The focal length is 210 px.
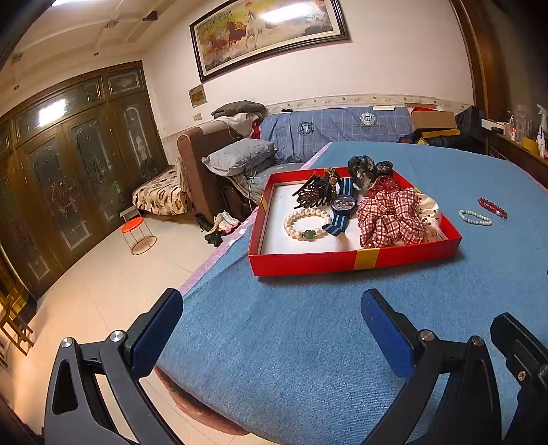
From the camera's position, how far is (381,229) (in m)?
0.231

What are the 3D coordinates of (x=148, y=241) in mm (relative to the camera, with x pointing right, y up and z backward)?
(-1414, -146, -2108)

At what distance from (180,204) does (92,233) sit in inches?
74.33

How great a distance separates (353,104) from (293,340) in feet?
6.985

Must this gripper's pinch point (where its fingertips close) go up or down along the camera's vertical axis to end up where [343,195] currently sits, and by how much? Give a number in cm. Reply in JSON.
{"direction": "up", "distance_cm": 8.9}

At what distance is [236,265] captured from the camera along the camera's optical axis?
0.898 ft

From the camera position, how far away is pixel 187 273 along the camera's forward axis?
60.93 inches

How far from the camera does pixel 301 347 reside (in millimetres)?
167

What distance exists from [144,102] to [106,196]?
179.8 cm

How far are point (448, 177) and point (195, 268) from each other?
1661mm

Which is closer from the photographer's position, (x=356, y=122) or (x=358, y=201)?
(x=358, y=201)

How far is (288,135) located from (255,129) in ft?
1.384

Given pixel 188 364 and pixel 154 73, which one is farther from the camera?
pixel 154 73

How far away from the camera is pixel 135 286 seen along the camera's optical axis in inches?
59.36

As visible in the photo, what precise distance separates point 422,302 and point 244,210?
1.803 meters

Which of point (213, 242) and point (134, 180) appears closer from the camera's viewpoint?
point (213, 242)

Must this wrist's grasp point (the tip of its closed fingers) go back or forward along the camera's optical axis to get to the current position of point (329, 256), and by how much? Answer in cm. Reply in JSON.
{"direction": "forward", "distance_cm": 8.7}

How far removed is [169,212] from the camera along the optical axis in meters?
2.219

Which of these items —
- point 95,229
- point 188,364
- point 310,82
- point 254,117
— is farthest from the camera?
point 95,229

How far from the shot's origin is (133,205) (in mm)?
2920

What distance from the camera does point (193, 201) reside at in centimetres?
195.6

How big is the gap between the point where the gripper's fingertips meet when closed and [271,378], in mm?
93

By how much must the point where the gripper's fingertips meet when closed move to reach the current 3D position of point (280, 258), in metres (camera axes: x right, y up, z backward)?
(0.008, 0.003, -0.097)

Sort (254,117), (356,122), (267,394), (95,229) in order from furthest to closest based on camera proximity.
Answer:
(95,229) → (254,117) → (356,122) → (267,394)

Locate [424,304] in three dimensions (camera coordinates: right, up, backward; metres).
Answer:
(0.155, -0.078, -0.165)

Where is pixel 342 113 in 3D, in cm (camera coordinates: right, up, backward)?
(62.2, 103.0, -160.6)

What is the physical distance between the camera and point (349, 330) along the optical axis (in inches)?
6.70
